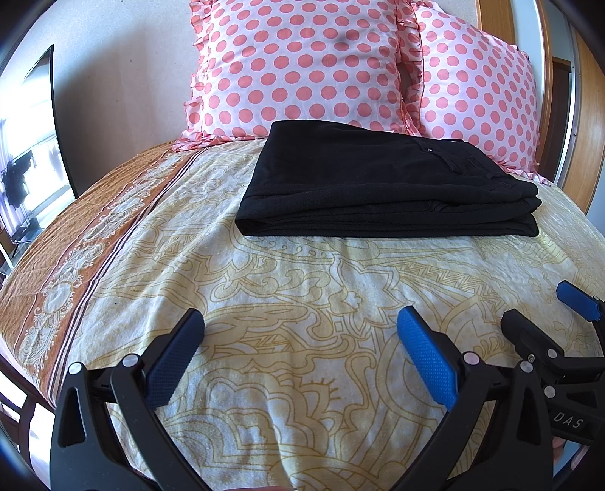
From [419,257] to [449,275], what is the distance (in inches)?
1.03

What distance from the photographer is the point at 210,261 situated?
0.477 feet

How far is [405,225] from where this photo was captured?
0.158 meters

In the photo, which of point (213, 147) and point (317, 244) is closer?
point (317, 244)

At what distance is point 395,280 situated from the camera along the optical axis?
0.434 feet

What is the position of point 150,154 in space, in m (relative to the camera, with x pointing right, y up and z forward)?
(-0.336, 0.205, 0.407)

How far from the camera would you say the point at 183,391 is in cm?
8.1

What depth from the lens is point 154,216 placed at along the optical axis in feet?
0.619

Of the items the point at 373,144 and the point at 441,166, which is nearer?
the point at 441,166

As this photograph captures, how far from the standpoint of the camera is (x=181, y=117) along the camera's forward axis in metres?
0.490

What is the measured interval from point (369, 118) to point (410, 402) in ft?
1.425

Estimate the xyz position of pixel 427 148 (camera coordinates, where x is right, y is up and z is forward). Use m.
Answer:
(0.170, 0.132, 0.260)

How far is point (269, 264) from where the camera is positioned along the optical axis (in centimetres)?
14.2

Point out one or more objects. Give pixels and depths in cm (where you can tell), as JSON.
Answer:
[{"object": "folded pants", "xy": [382, 185], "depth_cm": 15.1}, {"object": "bedspread", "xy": [302, 286], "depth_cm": 13.0}, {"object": "brown patterned border strip", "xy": [94, 241]}]

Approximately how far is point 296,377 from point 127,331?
0.099m

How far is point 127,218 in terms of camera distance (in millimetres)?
200

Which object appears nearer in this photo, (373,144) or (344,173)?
(344,173)

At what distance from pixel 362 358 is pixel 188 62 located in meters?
0.673
